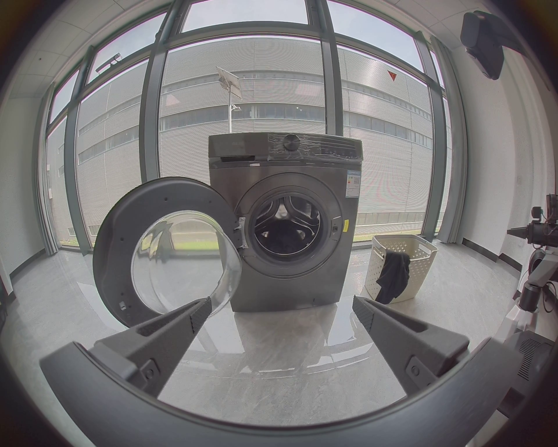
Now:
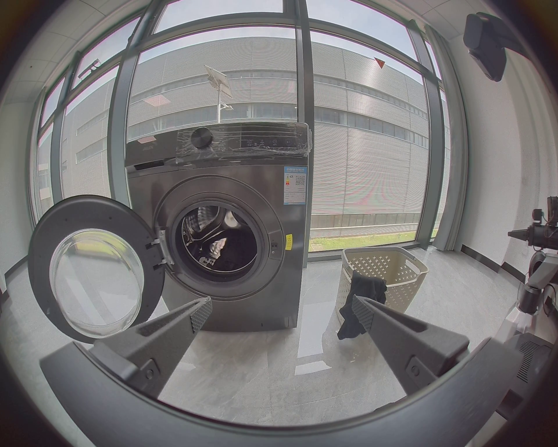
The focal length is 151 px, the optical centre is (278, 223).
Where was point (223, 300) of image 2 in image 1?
[286, 278]
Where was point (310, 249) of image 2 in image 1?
hidden
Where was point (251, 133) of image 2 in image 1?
[327, 144]
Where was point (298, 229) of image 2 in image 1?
[352, 216]
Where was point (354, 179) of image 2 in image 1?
[372, 179]
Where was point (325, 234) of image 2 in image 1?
hidden
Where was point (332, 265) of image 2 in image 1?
[354, 254]
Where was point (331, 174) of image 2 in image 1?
hidden
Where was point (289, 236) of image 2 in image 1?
[347, 221]
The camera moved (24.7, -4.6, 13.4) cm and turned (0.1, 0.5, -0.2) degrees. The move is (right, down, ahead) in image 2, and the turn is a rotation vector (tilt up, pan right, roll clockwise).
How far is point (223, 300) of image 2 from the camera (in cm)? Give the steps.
Same point in image 1: (286, 278)
Lens distortion: too large to triangulate
Depth by eye ≈ 52.9 cm
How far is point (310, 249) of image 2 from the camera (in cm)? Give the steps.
Same point in image 1: hidden, so can't triangulate
Depth by eye ≈ 124.6 cm
